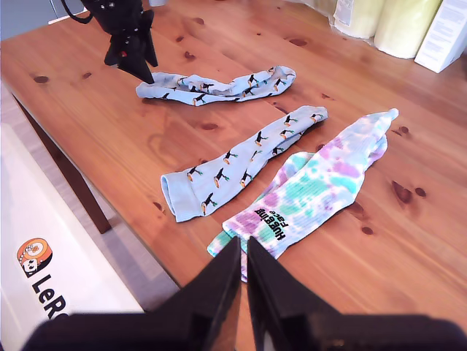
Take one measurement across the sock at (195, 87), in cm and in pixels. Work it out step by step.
Actual size ≈ 27.9 cm
Opposite edges: (136, 91), (292, 83)
Size in pixels = sqrt((292 - 136)^2 + (91 - 83)^2) = 156 px
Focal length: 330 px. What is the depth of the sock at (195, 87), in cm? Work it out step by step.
Distance from the camera = focal length * actual size / size in pixels = 330 * 27.9 / 156 = 59.0 cm
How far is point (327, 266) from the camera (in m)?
0.398
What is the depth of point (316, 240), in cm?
42.0
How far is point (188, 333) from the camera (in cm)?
5.3
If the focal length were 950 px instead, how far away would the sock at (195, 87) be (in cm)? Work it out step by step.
Distance from the camera = focal length * actual size / size in pixels = 950 * 27.9 / 156 = 169.9 cm
